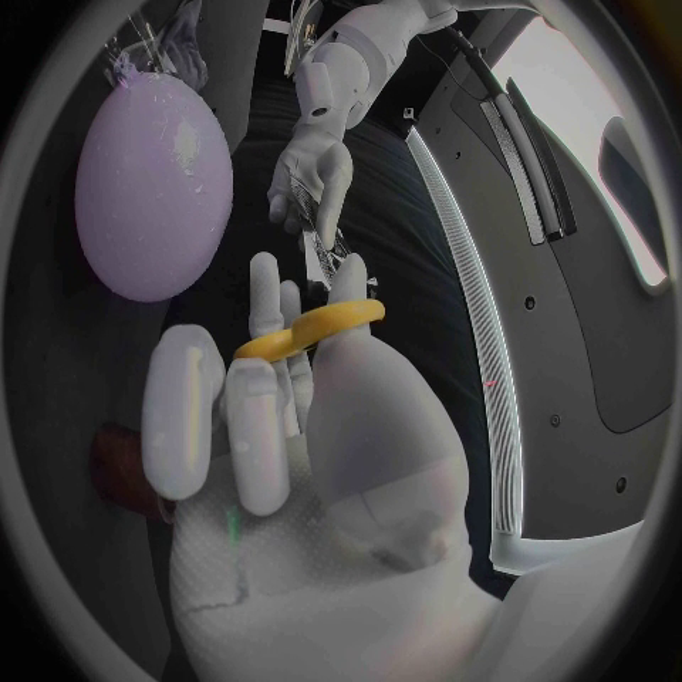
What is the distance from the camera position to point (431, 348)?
1019 millimetres

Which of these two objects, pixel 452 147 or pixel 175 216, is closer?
pixel 175 216

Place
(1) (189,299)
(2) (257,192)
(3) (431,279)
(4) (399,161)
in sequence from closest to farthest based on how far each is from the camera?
(1) (189,299) < (2) (257,192) < (3) (431,279) < (4) (399,161)

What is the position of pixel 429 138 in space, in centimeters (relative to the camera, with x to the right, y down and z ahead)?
(111.5, -191.3, 161.9)

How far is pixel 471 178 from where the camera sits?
121.5cm

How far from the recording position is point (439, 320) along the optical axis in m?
1.127

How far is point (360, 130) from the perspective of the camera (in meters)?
1.590

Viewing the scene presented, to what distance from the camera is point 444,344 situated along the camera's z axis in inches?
42.49

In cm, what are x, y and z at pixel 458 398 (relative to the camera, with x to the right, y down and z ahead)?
(74.7, 28.4, 100.6)

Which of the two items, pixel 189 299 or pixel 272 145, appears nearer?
pixel 189 299

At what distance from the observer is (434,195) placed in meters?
1.614

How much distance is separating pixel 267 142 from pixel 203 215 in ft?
4.607

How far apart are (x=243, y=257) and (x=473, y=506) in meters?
1.664

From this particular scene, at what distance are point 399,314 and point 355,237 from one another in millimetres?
424

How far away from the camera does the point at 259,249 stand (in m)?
0.776

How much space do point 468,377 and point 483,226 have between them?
96.9 cm

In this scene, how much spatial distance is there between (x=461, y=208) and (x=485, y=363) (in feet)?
3.599

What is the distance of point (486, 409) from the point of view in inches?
41.95

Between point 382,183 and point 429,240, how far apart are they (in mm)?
535

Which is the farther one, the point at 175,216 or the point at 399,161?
the point at 399,161

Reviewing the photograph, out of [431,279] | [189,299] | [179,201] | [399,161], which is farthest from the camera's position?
[399,161]

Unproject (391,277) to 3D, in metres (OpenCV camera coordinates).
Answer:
(0.319, -0.287, 1.044)

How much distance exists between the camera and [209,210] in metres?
0.123
